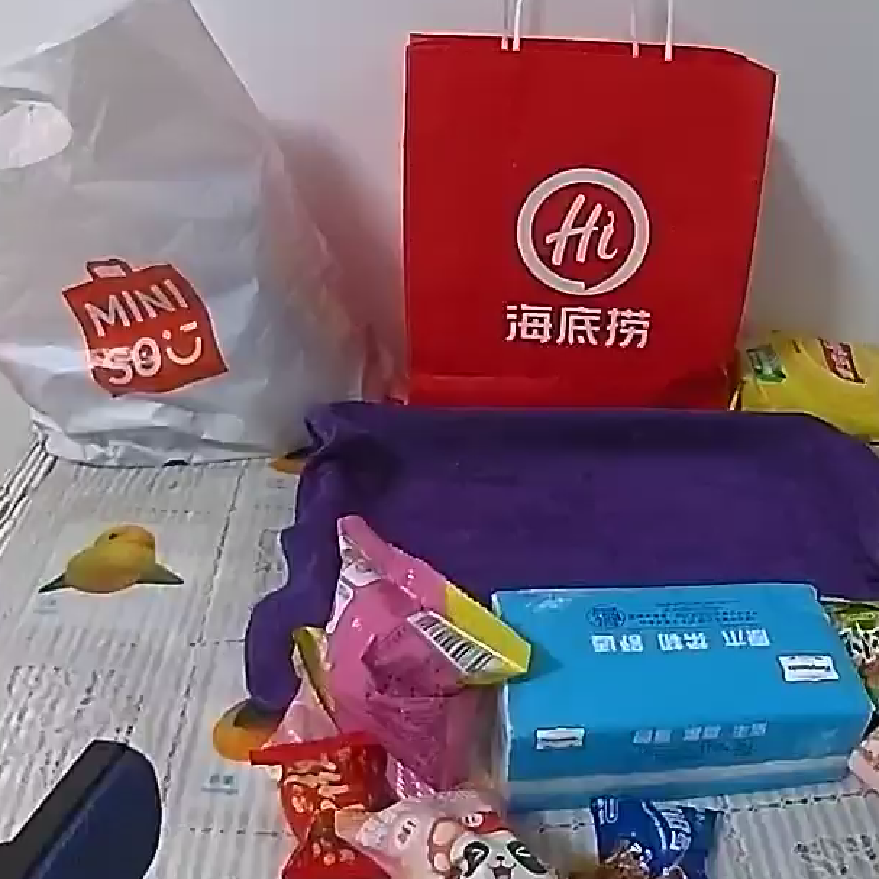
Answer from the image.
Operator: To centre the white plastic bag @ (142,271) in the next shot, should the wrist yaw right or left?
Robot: left
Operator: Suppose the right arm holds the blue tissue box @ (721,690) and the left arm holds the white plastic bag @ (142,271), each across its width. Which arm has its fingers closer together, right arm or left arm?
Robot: right arm
